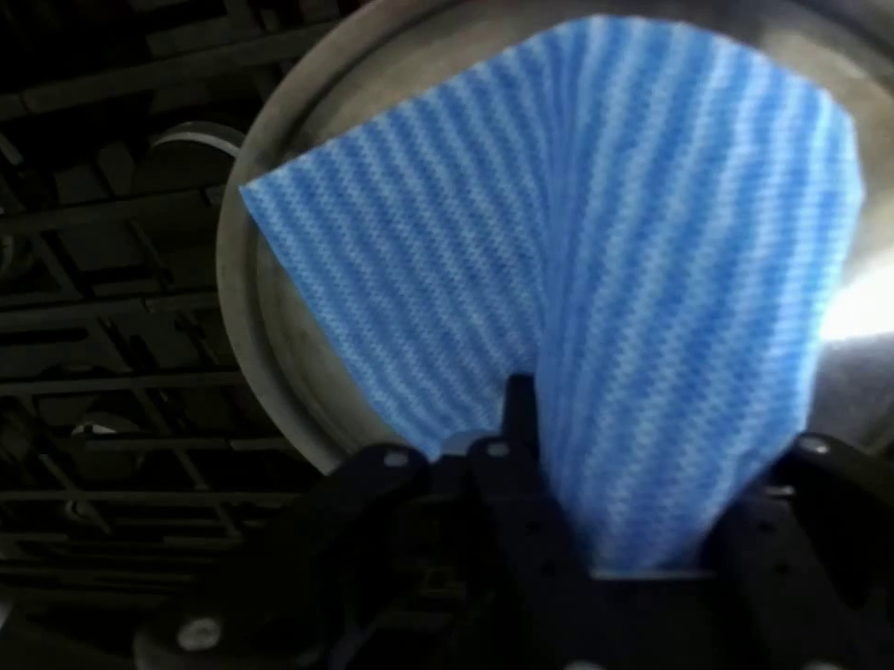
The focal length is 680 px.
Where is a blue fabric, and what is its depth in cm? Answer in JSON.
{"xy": [608, 271], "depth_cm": 12.0}
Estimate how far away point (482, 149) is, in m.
0.14
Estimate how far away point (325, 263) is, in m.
0.16
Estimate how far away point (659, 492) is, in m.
0.11
